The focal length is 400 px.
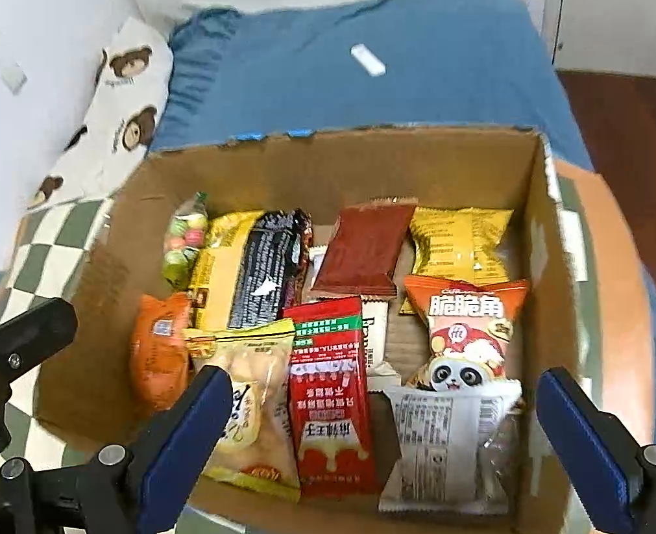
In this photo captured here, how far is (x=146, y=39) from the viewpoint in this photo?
116.1 cm

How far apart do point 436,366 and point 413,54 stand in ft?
3.350

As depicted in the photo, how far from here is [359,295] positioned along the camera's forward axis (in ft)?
0.896

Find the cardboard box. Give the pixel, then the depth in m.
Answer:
[555,273], 0.197 m

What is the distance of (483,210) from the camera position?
29.2 cm

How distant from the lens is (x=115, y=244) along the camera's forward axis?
31.4 centimetres

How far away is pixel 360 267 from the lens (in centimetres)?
27.7

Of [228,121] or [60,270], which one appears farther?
[228,121]

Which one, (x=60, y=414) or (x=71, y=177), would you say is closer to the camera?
(x=60, y=414)

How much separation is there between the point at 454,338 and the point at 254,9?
1.527 m

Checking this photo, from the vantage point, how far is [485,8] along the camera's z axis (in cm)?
103.9

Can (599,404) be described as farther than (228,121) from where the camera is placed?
No

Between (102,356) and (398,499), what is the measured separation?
25.2cm

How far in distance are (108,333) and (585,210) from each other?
416 millimetres

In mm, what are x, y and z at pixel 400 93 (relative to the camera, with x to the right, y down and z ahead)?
(174, -435, 932)

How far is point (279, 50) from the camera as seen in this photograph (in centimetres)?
114.6

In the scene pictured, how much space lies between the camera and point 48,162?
1026 mm

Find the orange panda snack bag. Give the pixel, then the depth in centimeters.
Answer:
[467, 331], 23.0 centimeters

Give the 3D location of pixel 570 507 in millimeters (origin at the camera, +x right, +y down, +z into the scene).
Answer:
(94, 100, 120)
